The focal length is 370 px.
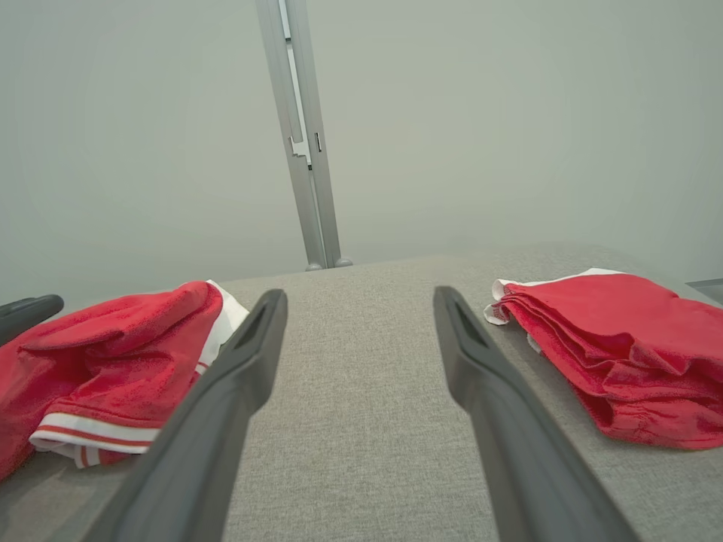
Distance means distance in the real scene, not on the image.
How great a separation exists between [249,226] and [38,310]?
22.62 inches

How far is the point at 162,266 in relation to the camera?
772 mm

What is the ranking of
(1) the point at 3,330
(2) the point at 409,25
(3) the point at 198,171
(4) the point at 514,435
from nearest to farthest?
(4) the point at 514,435, (1) the point at 3,330, (2) the point at 409,25, (3) the point at 198,171

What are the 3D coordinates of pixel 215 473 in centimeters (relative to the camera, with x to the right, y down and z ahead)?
(-2.5, 3.4, 6.1)

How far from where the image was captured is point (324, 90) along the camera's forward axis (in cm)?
66.1

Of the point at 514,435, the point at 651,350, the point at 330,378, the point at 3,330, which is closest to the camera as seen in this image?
the point at 514,435

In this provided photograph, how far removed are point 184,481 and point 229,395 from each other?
1.8 cm

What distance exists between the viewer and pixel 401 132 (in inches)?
27.60

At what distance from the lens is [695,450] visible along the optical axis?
22.0cm

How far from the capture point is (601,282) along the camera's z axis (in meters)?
0.324

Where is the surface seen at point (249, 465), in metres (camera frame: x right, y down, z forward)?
(-0.071, 0.123, 0.231)

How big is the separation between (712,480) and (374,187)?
634mm

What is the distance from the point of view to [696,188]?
781 millimetres

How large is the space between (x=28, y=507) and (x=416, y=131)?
0.711 m

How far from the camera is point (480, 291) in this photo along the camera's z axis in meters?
0.392

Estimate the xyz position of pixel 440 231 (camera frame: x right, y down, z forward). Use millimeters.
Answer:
(166, -83, 792)

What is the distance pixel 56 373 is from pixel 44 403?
2.1cm

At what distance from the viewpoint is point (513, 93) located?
0.682 meters

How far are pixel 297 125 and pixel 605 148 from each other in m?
0.599

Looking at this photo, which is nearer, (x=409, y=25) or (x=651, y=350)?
(x=651, y=350)

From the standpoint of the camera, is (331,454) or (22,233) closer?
(331,454)

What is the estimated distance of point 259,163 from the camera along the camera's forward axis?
69.8 cm

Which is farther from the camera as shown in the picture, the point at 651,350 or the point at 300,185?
the point at 300,185
